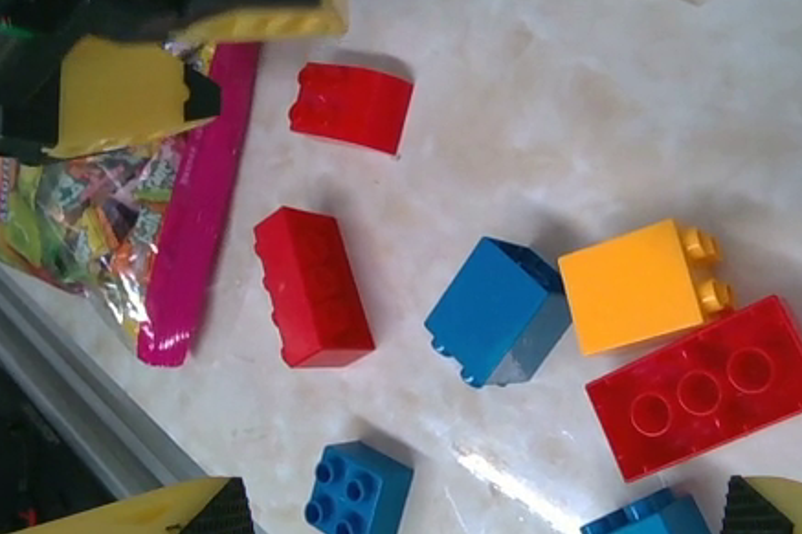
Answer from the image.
1. Should an alarm that triggers when the red lego near x=744, y=371 is right of the gripper in the camera view stay silent?
no
2. Compared with the red lego near x=744, y=371, does the yellow lego near x=641, y=287 have more room between it and the photo's top edge?
no
3. Suppose you stand behind the camera facing the same way. Which shoulder, right or left, is the yellow lego near x=641, y=287 closer to?
right
4. With zero at the image's left edge, would a horizontal ruler reading at the yellow lego near x=641, y=287 exceed one at the blue lego near x=498, y=320?
yes
5. Suppose the camera were aimed squarely at the red lego near x=744, y=371. Which way, left or right, should it pan to center the blue lego near x=498, y=320?
left
